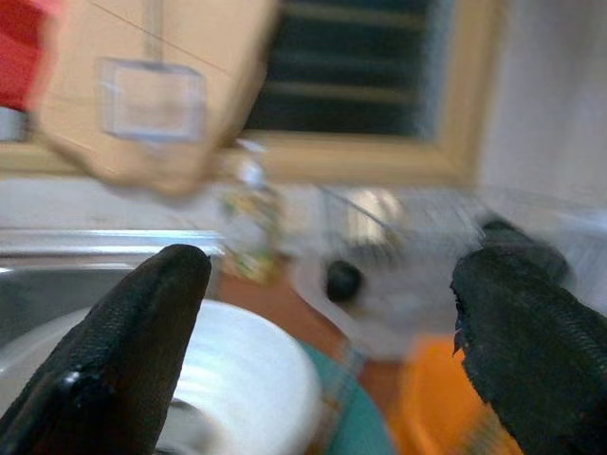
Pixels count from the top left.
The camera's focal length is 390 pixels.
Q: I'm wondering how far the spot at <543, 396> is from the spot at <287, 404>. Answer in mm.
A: The distance is about 164 mm.
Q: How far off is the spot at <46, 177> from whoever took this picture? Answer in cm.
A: 58.5 cm, roughly.
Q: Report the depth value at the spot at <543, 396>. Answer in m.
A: About 0.066 m.
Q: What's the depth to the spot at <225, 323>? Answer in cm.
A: 27.2 cm or so.
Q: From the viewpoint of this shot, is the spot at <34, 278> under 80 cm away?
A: yes
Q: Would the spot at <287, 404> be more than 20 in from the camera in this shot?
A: no
